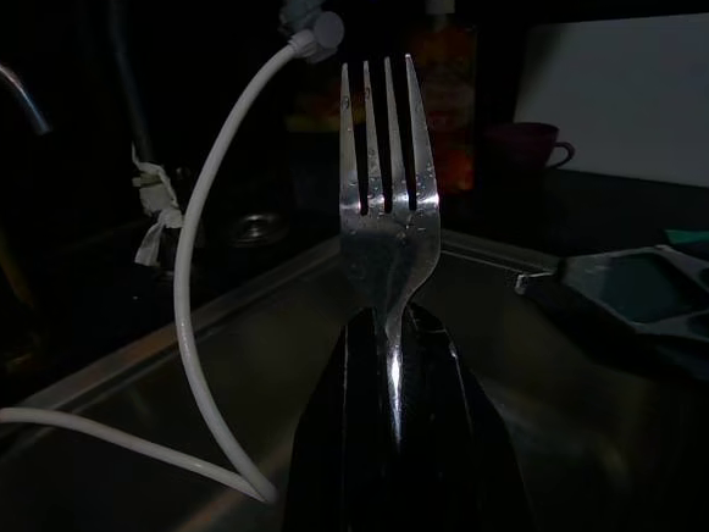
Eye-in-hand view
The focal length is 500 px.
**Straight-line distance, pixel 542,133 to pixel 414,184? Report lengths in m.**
0.633 metres

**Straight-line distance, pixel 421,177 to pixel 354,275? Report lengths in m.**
0.026 metres

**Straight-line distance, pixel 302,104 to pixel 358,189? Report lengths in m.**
0.488 metres

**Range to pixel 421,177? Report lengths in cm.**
11.0 centimetres

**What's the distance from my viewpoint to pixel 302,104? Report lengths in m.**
0.567 metres

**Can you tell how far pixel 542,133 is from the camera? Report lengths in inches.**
26.5 inches

